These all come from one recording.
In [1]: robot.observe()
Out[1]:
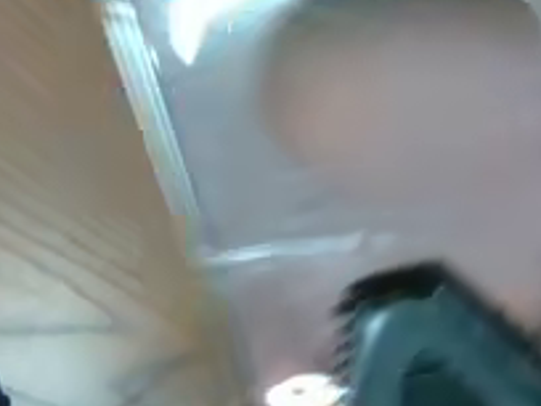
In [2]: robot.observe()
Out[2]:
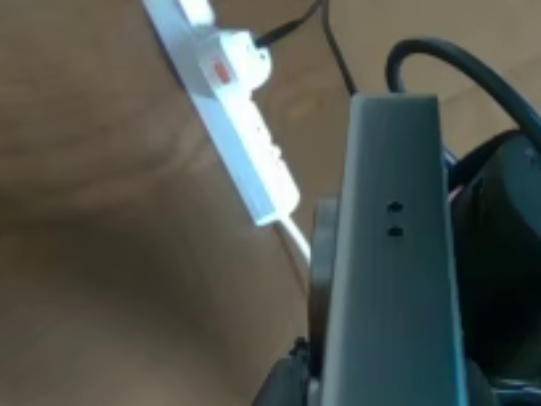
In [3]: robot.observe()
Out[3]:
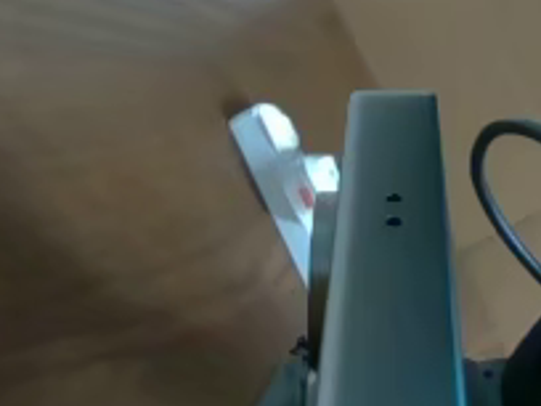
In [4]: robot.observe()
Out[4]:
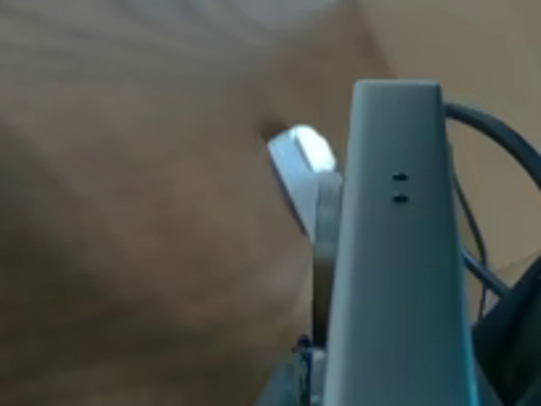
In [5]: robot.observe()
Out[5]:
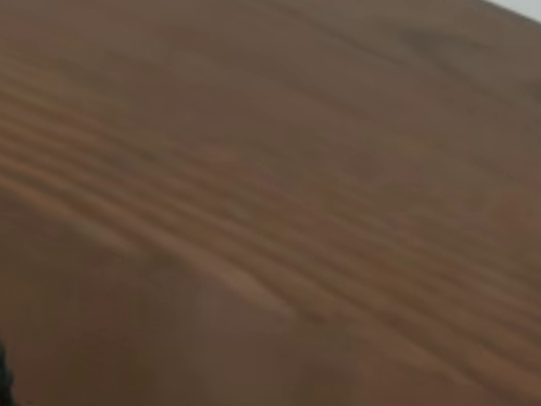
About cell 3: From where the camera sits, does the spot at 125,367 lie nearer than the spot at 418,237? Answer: No.
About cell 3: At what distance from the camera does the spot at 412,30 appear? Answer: The range from the camera to the spot at 412,30 is 1075 mm.
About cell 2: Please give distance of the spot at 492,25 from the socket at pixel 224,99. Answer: Measured in 3D, the distance from the spot at 492,25 to the socket at pixel 224,99 is 444 mm.
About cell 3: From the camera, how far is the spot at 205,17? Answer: Relative to the camera, the spot at 205,17 sits at a depth of 777 mm.
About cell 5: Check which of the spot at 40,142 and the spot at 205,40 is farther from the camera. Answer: Of the spot at 40,142 and the spot at 205,40, the more remote from the camera is the spot at 205,40.
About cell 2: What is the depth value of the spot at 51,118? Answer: The z-distance from the camera to the spot at 51,118 is 541 mm.
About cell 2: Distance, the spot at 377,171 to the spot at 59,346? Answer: The real-world distance between the spot at 377,171 and the spot at 59,346 is approximately 390 mm.
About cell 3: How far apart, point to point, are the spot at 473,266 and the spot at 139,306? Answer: As the crow flies, the spot at 473,266 to the spot at 139,306 is 608 mm.
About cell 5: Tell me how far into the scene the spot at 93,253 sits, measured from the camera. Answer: From the look of it, the spot at 93,253 is 328 mm from the camera.
